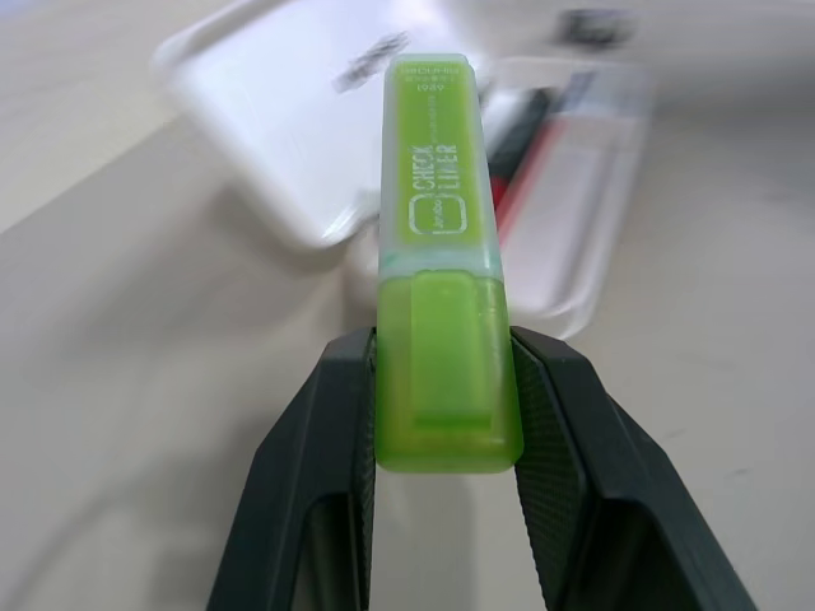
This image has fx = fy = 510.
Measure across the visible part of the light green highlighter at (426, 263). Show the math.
Physical size ≈ 2.3 cm
Edges: (380, 263), (499, 263)
Size in pixels = 499 - 380 = 119 px
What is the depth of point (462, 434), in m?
0.079
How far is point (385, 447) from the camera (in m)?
0.080
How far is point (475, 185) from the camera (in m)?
0.106
